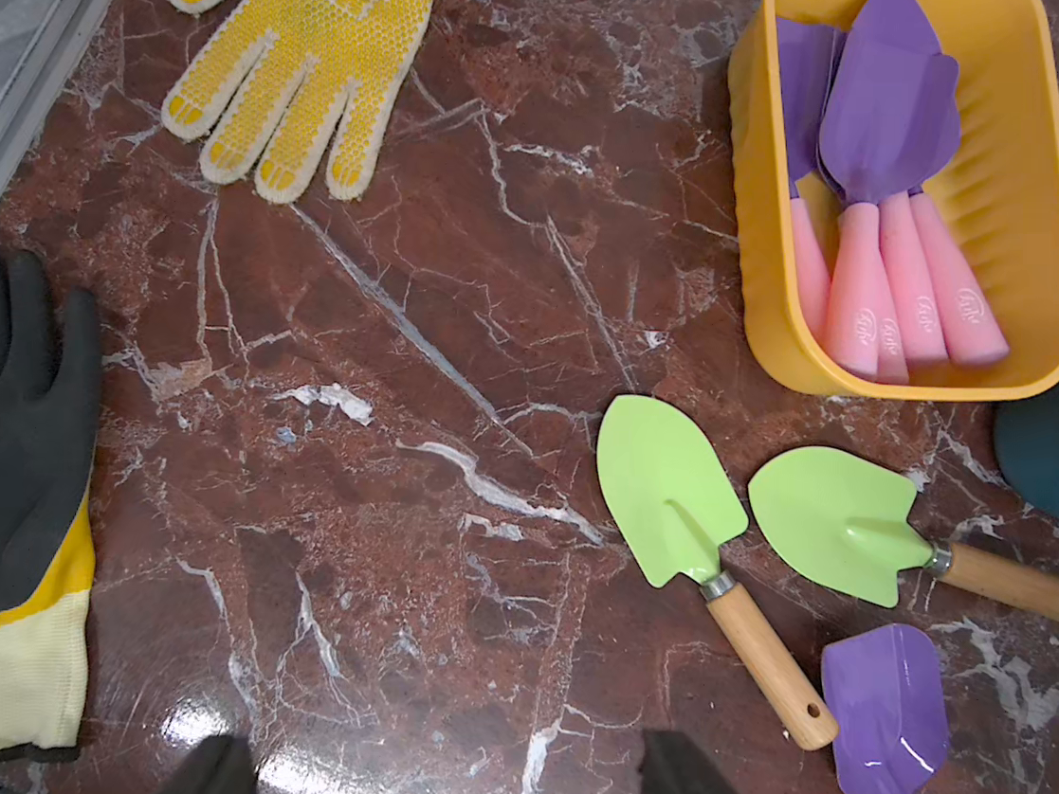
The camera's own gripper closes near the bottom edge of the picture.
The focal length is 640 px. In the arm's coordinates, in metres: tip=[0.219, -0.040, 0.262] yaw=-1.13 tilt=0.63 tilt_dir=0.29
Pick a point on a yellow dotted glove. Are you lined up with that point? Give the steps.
Yellow dotted glove: pixel (317, 43)
Where the gripper would land if lowered straight down: (392, 583)
Gap right in the image ~ -0.046 m
Gap up in the image ~ 0.294 m
Image right, in the arm's axes = (cos(yaw), sin(yaw)) = (cos(-1.13), sin(-1.13)) = (0.427, -0.904)
Image up, in the arm's axes = (-sin(yaw), cos(yaw)) = (0.904, 0.427)
Move = gap right * image right + gap up * image up = -0.046 * (0.427, -0.904) + 0.294 * (0.904, 0.427) = (0.246, 0.167) m
New position = tip + move = (0.219, -0.040) + (0.246, 0.167) = (0.465, 0.127) m
Length of the move = sqrt(0.246**2 + 0.167**2) = 0.297 m
Lined up (within 0.02 m)? 0.297 >= 0.02, so no
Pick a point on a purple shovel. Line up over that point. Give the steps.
Purple shovel: pixel (879, 671)
Where the gripper would land if lowered straight down: (392, 583)
Gap right in the image ~ 0.264 m
Gap up in the image ~ -0.046 m
Image right, in the arm's axes = (cos(yaw), sin(yaw)) = (cos(-1.13), sin(-1.13)) = (0.427, -0.904)
Image up, in the arm's axes = (-sin(yaw), cos(yaw)) = (0.904, 0.427)
Move = gap right * image right + gap up * image up = 0.264 * (0.427, -0.904) + (-0.046) * (0.904, 0.427) = (0.071, -0.258) m
New position = tip + move = (0.219, -0.040) + (0.071, -0.258) = (0.290, -0.298) m
Length of the move = sqrt(0.071**2 + (-0.258)**2) = 0.268 m
Lined up to begin with (within 0.02 m)? 0.268 >= 0.02, so no
